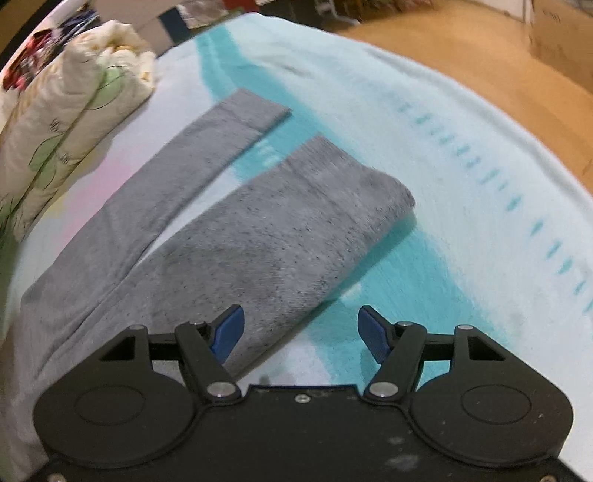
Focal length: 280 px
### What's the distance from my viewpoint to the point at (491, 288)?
15.0cm.

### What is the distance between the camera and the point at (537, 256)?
14.6cm.

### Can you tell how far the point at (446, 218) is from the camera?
18.3cm.

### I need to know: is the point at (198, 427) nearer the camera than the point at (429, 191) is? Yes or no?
Yes.

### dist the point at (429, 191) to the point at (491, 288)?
8.9cm.

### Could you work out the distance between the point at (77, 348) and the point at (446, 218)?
39.4cm.

